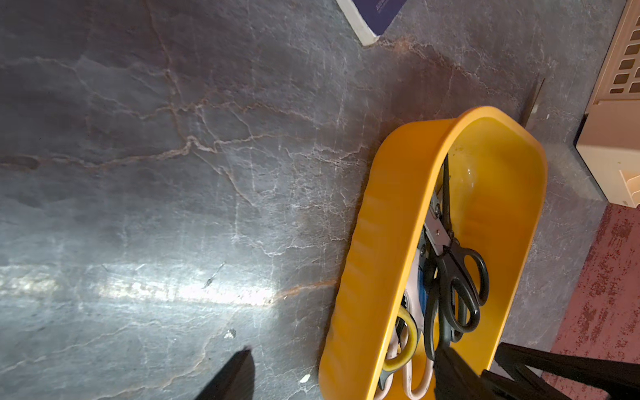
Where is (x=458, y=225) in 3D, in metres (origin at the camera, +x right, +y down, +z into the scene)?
(0.143, 0.025, 0.272)

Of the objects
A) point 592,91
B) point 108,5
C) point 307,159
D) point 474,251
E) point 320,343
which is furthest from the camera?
point 592,91

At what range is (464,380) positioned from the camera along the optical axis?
7.2cm

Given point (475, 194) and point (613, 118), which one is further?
point (613, 118)

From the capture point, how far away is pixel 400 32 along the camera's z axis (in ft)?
0.62

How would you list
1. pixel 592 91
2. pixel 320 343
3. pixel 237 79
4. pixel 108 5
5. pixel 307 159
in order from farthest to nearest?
pixel 592 91 > pixel 320 343 > pixel 307 159 > pixel 237 79 > pixel 108 5

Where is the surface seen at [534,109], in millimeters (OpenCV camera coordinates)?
(255, -100, 307)

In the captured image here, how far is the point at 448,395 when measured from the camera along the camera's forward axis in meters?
0.08

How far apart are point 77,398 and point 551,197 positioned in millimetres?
549

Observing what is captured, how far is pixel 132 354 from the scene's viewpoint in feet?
0.49

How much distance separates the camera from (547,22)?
28.3 cm

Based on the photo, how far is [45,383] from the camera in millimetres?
135

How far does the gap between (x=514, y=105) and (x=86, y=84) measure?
0.35 metres

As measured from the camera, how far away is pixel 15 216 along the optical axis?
0.12 meters

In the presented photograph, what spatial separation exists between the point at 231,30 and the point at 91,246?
11.3 centimetres

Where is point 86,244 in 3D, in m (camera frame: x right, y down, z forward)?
(-0.102, 0.018, 0.131)

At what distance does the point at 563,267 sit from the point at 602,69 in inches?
13.39

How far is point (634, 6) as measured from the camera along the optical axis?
14.54 inches

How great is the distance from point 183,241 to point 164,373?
72 mm

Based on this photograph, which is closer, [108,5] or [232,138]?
[108,5]

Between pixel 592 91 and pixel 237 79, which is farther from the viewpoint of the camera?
pixel 592 91

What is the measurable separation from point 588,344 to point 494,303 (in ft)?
2.04

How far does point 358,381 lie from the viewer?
0.525 ft
